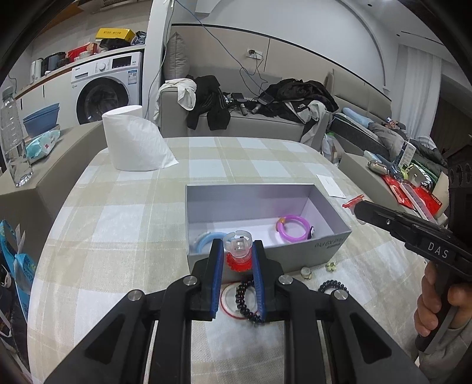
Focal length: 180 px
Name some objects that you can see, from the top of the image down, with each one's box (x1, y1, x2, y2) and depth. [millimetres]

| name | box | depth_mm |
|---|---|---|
| white paper roll | [102, 105, 178, 171] | 301 |
| white paper card | [317, 175, 345, 198] | 385 |
| gray cardboard box | [185, 184, 351, 273] | 251 |
| light blue ring | [196, 232, 227, 254] | 210 |
| black beaded bracelet | [235, 277, 264, 324] | 167 |
| black beaded bracelet | [318, 280, 349, 293] | 185 |

